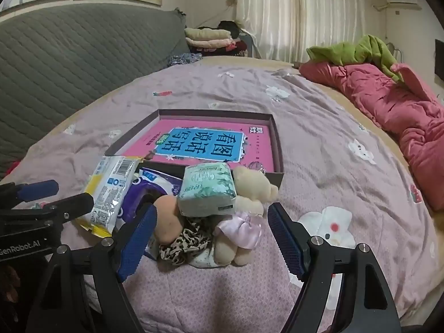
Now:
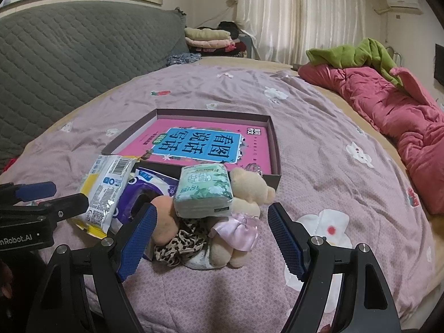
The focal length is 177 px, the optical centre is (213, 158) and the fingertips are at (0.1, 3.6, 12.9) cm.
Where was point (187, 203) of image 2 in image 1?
[191, 202]
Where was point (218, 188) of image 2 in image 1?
[221, 186]
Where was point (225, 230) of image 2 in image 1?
[230, 228]
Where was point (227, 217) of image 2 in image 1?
[231, 215]
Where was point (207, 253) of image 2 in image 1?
[211, 252]
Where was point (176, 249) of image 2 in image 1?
[180, 248]
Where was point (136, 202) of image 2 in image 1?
[140, 202]
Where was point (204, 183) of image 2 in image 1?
[208, 182]
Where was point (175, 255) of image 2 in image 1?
[179, 254]
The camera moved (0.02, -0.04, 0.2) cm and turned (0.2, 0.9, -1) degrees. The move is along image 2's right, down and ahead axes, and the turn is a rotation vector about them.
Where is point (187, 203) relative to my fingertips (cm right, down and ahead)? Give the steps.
In image 1: (191, 202)
Lens distortion: small
Corrected for the turn = (191, 202) rotated by (-0.2, -0.9, 1) degrees = (187, 202)
Parallax in y = 202 − 203 = -1 px, too small to triangulate
Estimated depth ≈ 15.4 cm
Right of the camera ≈ -2.4 cm
Down from the camera ≈ 4.1 cm
Offset = (right, down, depth) − fingertips = (-2.4, 4.1, 15.4) − (0.1, 3.6, 12.9) = (-2.5, 0.5, 2.5) cm
Would closing now pinch that exact spot? no
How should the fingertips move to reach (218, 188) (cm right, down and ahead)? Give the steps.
In image 1: (221, 186)
Lens distortion: small
Corrected for the turn = (221, 186) rotated by (-0.2, -0.9, 1) degrees = (218, 187)
Parallax in y = 187 − 188 = -1 px, too small to triangulate
Estimated depth ≈ 16.2 cm
Right of the camera = (x − centre x) × depth / focal length = (218 − 213) × 16.2 / 177 = 0.5 cm
Down from the camera = (y − centre y) × depth / focal length = (188 − 158) × 16.2 / 177 = 2.7 cm
Offset = (right, down, depth) − fingertips = (0.5, 2.7, 16.2) − (0.1, 3.6, 12.9) = (0.4, -0.9, 3.3) cm
Would closing now pinch that exact spot? no
